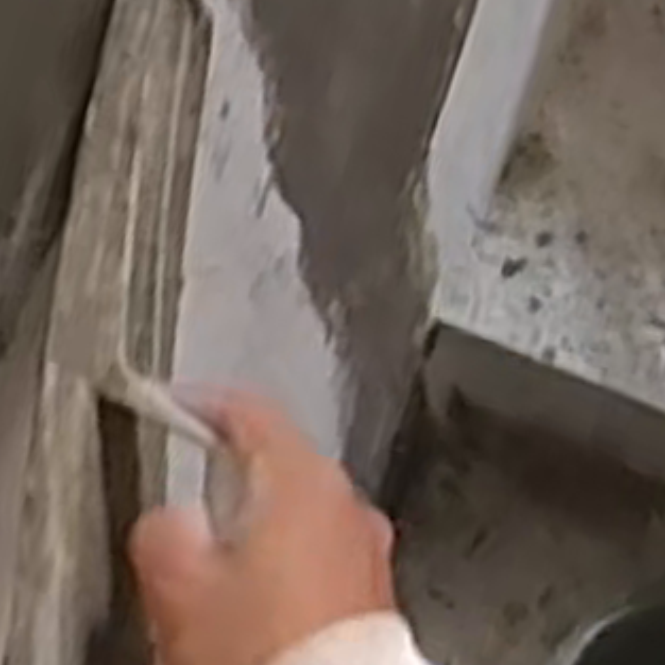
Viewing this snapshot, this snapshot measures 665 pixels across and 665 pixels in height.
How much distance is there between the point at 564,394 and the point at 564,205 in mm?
153

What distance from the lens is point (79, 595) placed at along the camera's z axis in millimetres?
522

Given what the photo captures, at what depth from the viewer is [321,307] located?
88.6cm

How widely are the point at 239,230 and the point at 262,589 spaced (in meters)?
0.288

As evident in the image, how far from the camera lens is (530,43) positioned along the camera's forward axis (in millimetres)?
1071

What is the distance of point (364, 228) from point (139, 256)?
351 mm

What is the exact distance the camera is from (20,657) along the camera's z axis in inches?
19.17

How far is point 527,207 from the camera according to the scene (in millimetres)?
1140

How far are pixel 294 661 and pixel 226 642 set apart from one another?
2.4cm

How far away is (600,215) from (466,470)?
0.245 meters

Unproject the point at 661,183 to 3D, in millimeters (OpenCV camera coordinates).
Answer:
(226, -102, 1137)

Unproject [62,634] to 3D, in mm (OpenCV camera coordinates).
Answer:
(-81, 91, 508)

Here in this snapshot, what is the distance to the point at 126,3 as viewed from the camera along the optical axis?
543 mm

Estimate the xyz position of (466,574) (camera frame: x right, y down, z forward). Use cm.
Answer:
(10.3, 18.6, 127.4)

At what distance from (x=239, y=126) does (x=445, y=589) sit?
2.172 ft

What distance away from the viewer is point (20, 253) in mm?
560

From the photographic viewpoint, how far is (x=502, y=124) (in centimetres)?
109.1

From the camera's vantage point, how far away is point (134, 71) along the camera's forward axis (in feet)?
1.814
